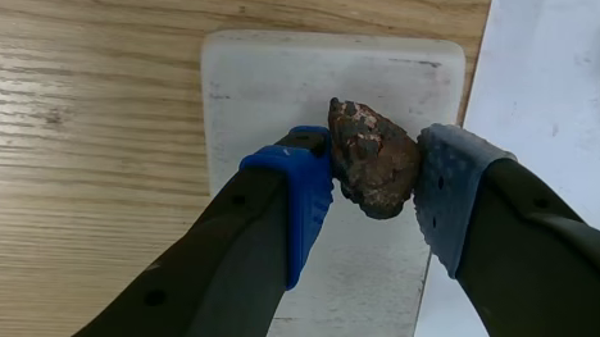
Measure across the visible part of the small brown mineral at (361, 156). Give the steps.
Actual size ≈ 2.5 cm
Edges: (331, 136), (412, 190)
Size in pixels = sqrt((412 - 331)^2 + (190 - 136)^2) = 97 px
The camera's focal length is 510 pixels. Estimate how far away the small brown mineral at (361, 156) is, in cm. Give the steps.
Depth = focal length * actual size / size in pixels = 510 * 2.5 / 97 = 13.1 cm
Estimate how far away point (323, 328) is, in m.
0.156
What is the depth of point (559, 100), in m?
0.136
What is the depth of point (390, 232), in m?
0.139
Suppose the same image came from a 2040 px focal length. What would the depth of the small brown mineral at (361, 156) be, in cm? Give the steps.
Depth = focal length * actual size / size in pixels = 2040 * 2.5 / 97 = 52.6 cm
